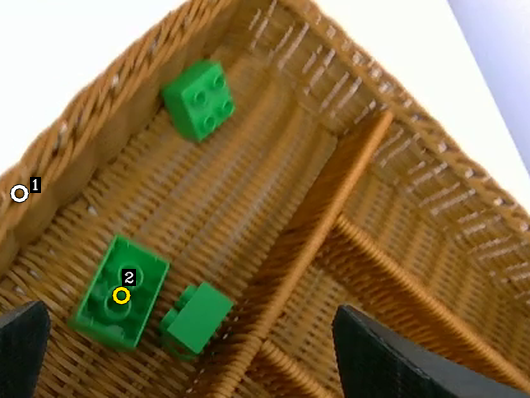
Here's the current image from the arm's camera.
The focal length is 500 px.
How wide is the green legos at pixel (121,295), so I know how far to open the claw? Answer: Looks like 3.3 centimetres.
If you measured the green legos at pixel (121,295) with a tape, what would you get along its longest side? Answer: My estimate is 5.1 centimetres.
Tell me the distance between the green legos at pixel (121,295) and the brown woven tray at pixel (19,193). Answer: 6.7 centimetres
